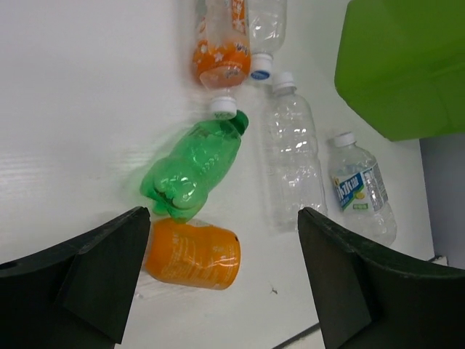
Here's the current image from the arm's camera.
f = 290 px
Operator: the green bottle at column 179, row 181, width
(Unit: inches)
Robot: 2.2 in.
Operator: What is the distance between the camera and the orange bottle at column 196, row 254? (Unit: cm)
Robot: 26.2 cm.
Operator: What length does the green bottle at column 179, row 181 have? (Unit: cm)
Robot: 12.9 cm.
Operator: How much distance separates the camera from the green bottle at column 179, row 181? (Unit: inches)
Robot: 9.9 in.
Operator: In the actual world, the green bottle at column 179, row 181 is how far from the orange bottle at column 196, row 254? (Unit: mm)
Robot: 69 mm.
